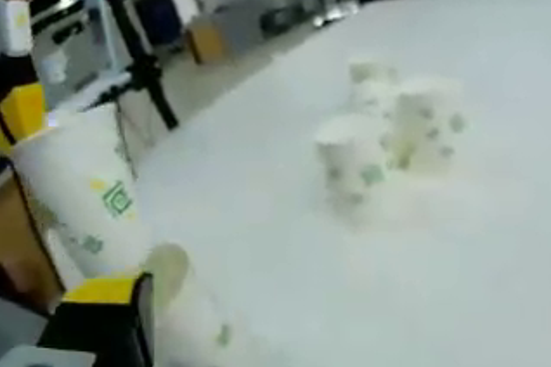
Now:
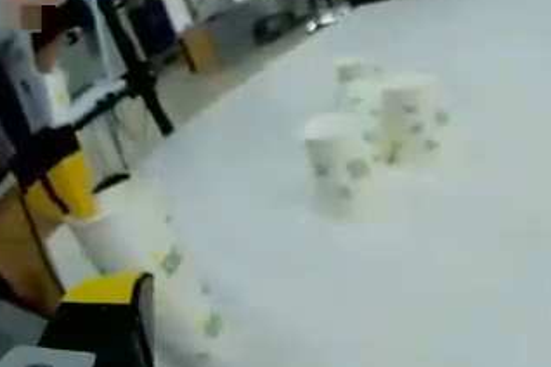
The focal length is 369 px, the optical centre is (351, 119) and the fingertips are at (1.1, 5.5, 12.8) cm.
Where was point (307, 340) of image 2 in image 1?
[319, 352]
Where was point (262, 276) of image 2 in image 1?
[271, 284]
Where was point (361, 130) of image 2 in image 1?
[376, 135]
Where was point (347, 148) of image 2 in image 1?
[361, 153]
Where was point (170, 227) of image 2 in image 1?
[176, 230]
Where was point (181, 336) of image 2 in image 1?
[190, 348]
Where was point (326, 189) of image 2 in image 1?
[337, 194]
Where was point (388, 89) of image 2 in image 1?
[405, 93]
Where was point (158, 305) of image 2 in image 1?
[160, 309]
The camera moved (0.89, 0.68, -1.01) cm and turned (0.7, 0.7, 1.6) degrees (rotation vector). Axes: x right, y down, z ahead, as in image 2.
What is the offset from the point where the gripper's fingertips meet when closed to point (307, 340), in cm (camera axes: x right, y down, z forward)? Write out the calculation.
Match in image 1: (319, 352)
Lens distortion: too large to triangulate
Estimated depth: about 21.2 cm
Right of the camera: about -2.9 cm
Down from the camera: about 14.7 cm
From the fingertips = (right, down, depth) - fingertips = (-2.9, 14.7, 21.2) - (1.1, 5.5, 12.8) = (-4.0, 9.2, 8.4) cm
Between the fingers? no
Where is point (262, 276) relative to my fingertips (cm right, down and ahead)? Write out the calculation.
Match in image 1: (271, 284)
Lens distortion: too large to triangulate
Estimated depth: about 28.0 cm
Right of the camera: about -7.4 cm
Down from the camera: about 13.0 cm
From the fingertips = (right, down, depth) - fingertips = (-7.4, 13.0, 28.0) - (1.1, 5.5, 12.8) = (-8.5, 7.5, 15.2) cm
Between the fingers? no
